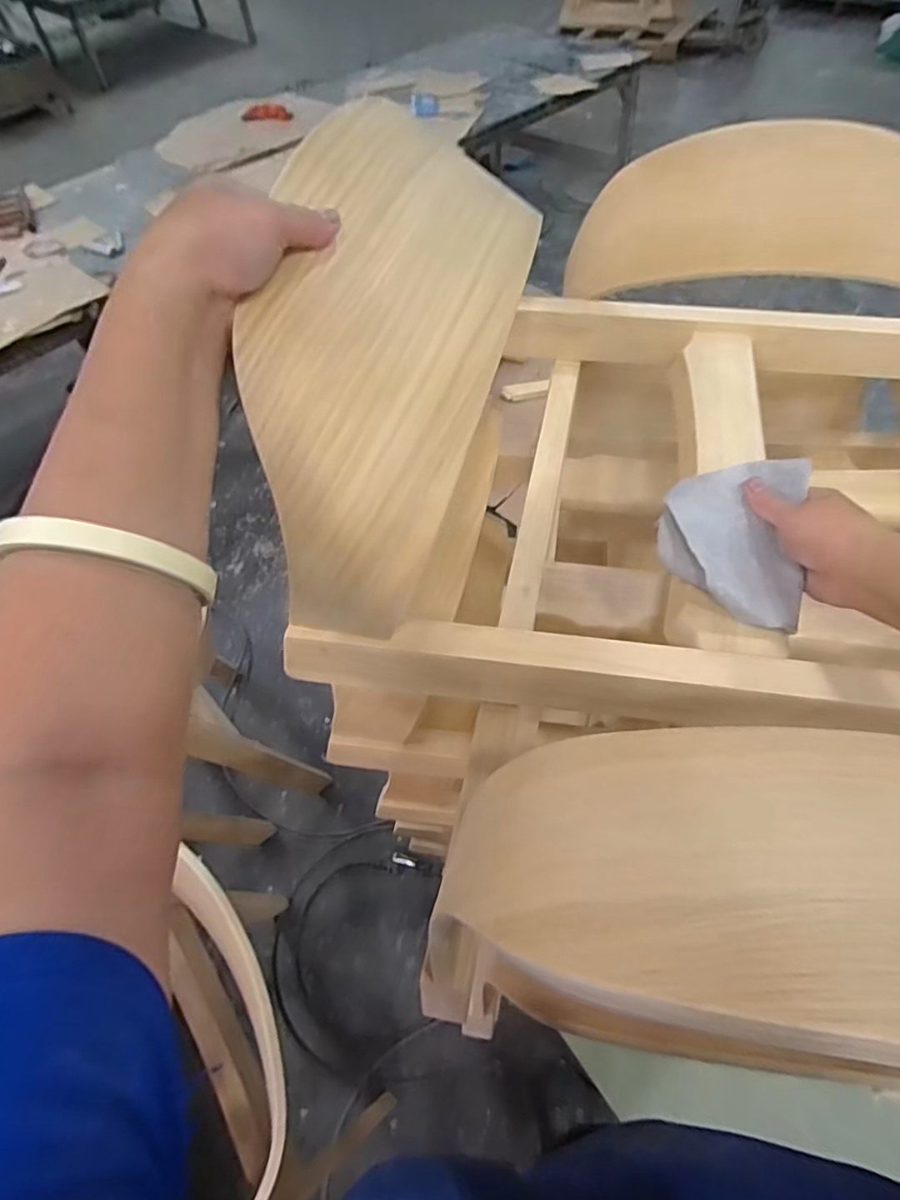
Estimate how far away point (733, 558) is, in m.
0.405
